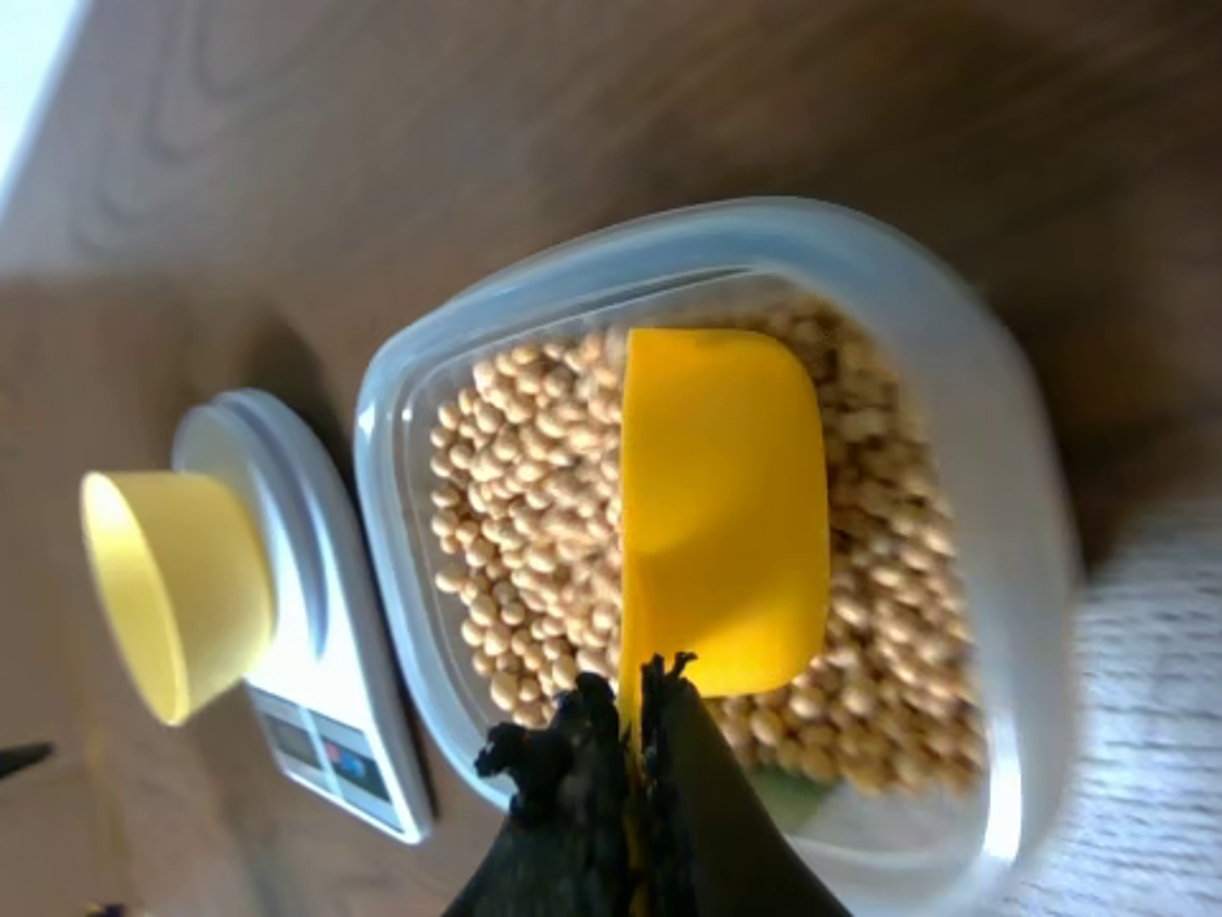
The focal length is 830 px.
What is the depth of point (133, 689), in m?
0.80
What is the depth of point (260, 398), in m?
0.39
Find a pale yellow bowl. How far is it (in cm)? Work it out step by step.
Position in the image: (169, 533)
Edge pixels: (148, 473), (221, 690)
Span in the image = √((221 - 148)² + (690 - 473)²) = 229 px
Physical span ≈ 10.1 cm
Distance = focal length · physical span / span in the image = 830 · 10.1 / 229 = 36.6 cm
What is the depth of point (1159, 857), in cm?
16.4
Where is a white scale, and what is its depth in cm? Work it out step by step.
Position in the image: (322, 686)
Edge pixels: (232, 393), (376, 826)
Span in the image = √((376 - 232)² + (826 - 393)²) = 456 px
Physical span ≈ 22.2 cm
Distance = focal length · physical span / span in the image = 830 · 22.2 / 456 = 40.4 cm
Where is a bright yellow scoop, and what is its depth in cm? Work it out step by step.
Position in the image: (724, 492)
Edge pixels: (623, 525), (825, 527)
Span in the image = √((825 - 623)² + (527 - 525)²) = 202 px
Physical span ≈ 3.1 cm
Distance = focal length · physical span / span in the image = 830 · 3.1 / 202 = 12.7 cm
